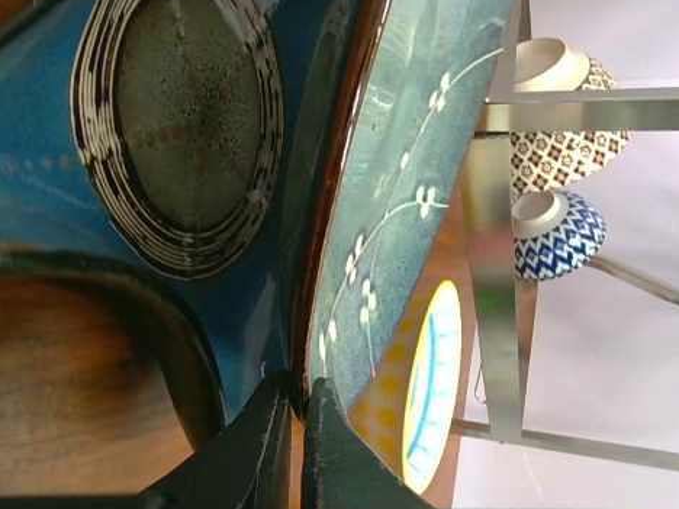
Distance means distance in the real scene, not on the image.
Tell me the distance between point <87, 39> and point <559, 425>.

Approximately 75.1 cm

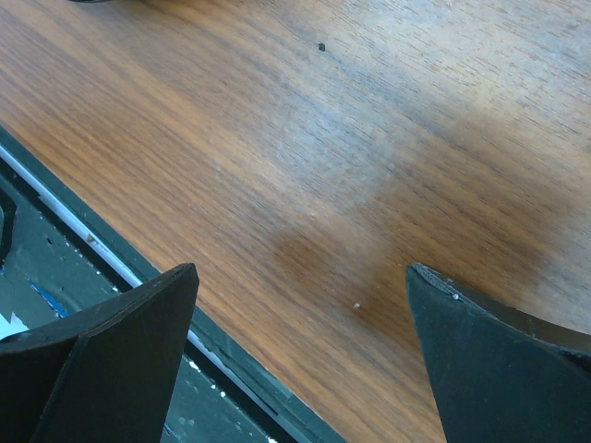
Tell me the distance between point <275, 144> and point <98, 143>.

Approximately 12.6 cm

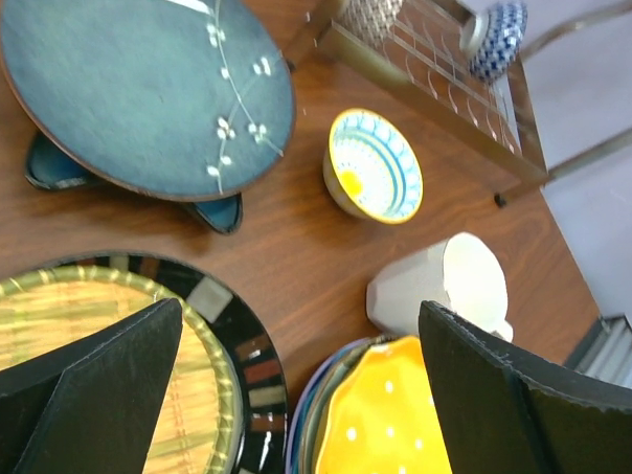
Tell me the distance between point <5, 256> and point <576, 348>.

Approximately 71.5 cm

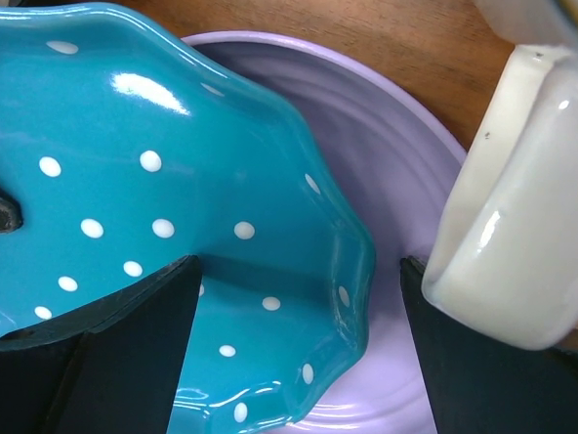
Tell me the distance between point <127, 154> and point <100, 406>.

Approximately 8.2 cm

